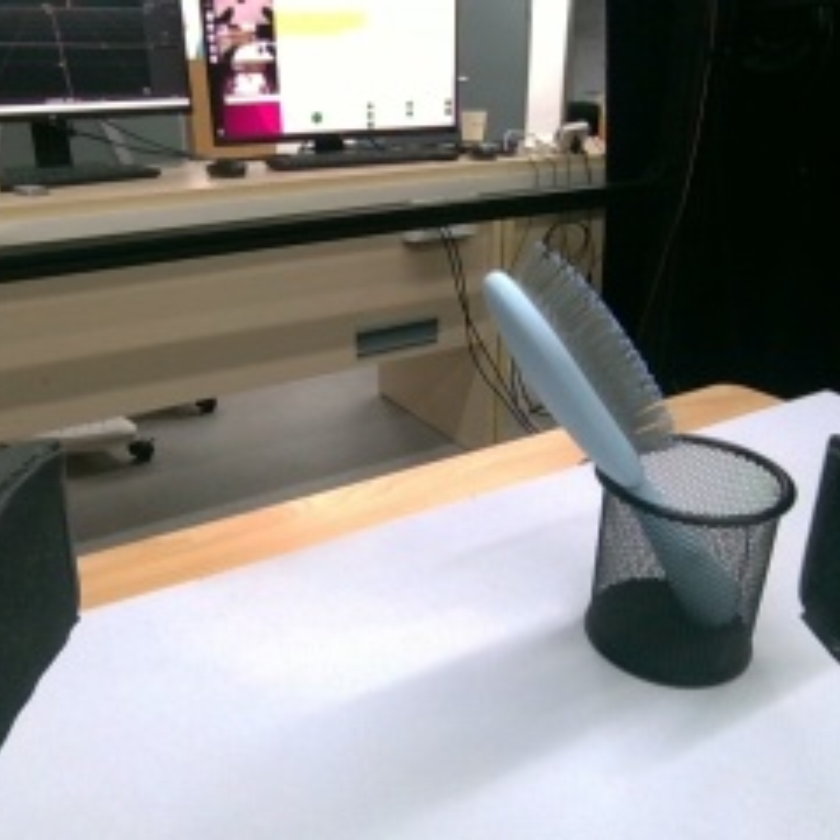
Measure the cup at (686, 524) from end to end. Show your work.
Real size ≈ 12.5 cm
Endpoints: (646, 676), (709, 439)
Apparent size = √((709 - 646)² + (676 - 439)²) = 245 px
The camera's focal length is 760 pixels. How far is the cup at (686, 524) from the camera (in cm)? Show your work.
Distance from the camera = focal length · real size / apparent size = 760 · 12.5 / 245 = 38.8 cm
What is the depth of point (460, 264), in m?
1.709
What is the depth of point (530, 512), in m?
0.526
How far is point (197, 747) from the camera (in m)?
0.345
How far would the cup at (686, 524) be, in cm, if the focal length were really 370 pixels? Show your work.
Distance from the camera = focal length · real size / apparent size = 370 · 12.5 / 245 = 18.9 cm
